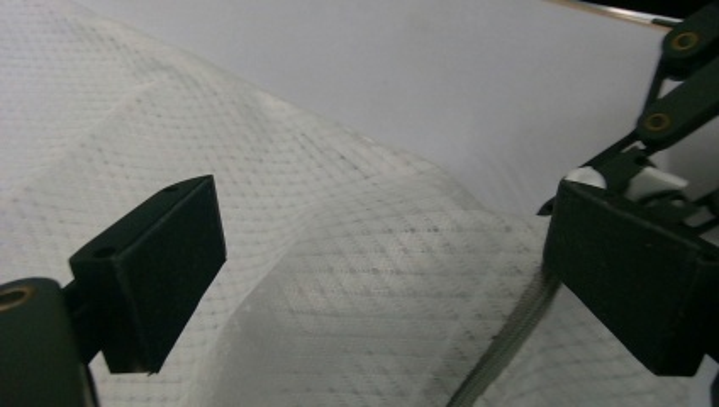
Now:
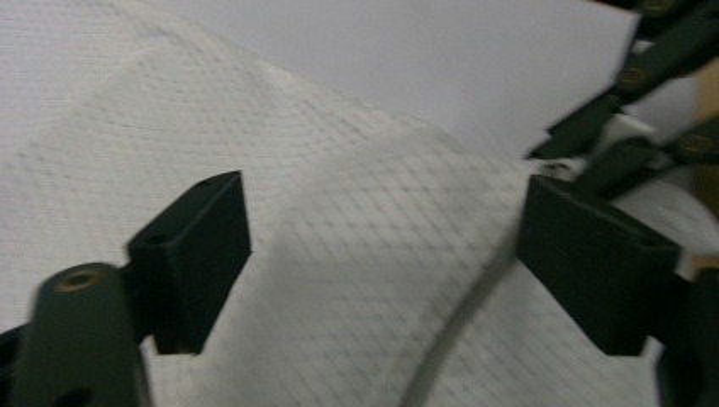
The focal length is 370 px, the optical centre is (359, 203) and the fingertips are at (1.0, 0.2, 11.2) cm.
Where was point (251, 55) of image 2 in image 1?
[250, 86]
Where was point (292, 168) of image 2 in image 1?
[291, 209]
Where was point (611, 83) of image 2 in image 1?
[635, 130]
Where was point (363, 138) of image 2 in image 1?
[364, 176]
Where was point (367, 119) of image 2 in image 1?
[367, 156]
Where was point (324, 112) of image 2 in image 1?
[323, 147]
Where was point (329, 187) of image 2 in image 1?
[330, 229]
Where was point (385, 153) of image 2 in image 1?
[388, 193]
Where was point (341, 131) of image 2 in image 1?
[341, 168]
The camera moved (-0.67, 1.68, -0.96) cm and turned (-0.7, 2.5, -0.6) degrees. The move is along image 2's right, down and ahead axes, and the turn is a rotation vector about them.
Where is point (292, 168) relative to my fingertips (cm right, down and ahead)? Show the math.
Match in image 1: (291, 209)
Lens distortion: small
Without the rotation = (291, 209) rotated by (0.7, -2.5, 0.6) degrees = (274, 204)
Disparity in y = 204 - 168 = 36 px
Pixels from centre = 204 - 203 = 1 px
Depth = (focal length * move down - pixels from centre * move ahead) / disparity = (370 * 1.68 - 1 * (-0.96)) / 36 = (621.6 - (-0.96)) / 36 = 622.56 / 36 = 17.3 cm
Right of the camera = (x - centre x) * depth / focal length = (292 - 359) * 17.3 / 370 = -3.1 cm
Down from the camera = (y - centre y) * depth / focal length = (168 - 203) * 17.3 / 370 = -1.6 cm
From the fingertips = (right, down, depth) - fingertips = (-3.1, -1.6, 17.3) - (1.0, 0.2, 11.2) = (-4.1, -1.8, 6.1) cm
Between the fingers? no
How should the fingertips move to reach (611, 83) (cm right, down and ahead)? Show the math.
Match in image 1: (635, 130)
Lens distortion: small
Without the rotation = (635, 130) rotated by (0.7, -2.5, 0.6) degrees = (612, 130)
Disparity in y = 130 - 83 = 47 px
Pixels from centre = 130 - 203 = -73 px
Depth = (focal length * move down - pixels from centre * move ahead) / disparity = (370 * 1.68 - (-73) * (-0.96)) / 47 = (621.6 - 70.08) / 47 = 551.52 / 47 = 11.7 cm
Right of the camera = (x - centre x) * depth / focal length = (611 - 359) * 11.7 / 370 = 8.0 cm
Down from the camera = (y - centre y) * depth / focal length = (83 - 203) * 11.7 / 370 = -3.8 cm
From the fingertips = (right, down, depth) - fingertips = (8.0, -3.8, 11.7) - (1.0, 0.2, 11.2) = (7.0, -4.0, 0.5) cm
Between the fingers? no
